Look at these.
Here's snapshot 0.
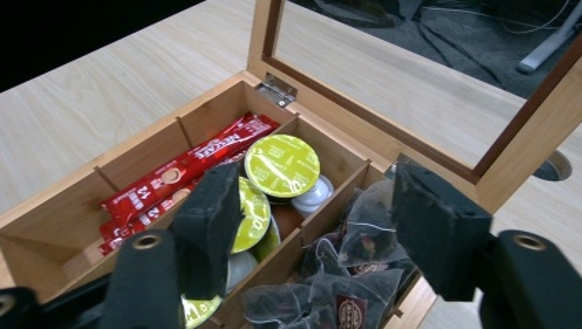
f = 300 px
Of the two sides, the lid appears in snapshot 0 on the right.
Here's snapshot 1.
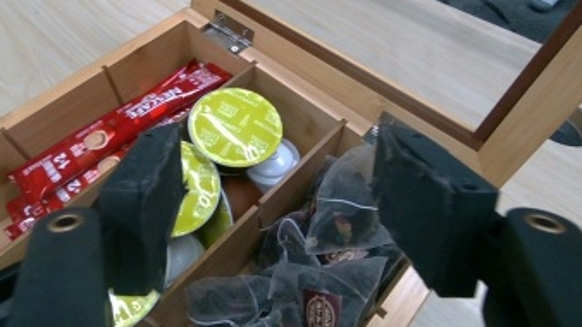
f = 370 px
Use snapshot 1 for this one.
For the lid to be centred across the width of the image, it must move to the left.
